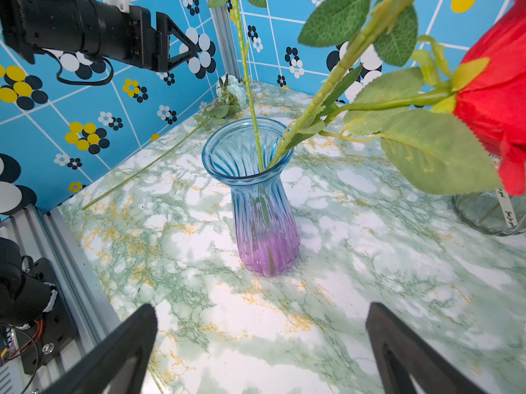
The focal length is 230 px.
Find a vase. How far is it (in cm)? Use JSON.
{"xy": [264, 221], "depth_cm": 28.4}
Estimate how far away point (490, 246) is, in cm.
35.6
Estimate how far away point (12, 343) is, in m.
0.351
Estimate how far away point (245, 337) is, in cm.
32.2
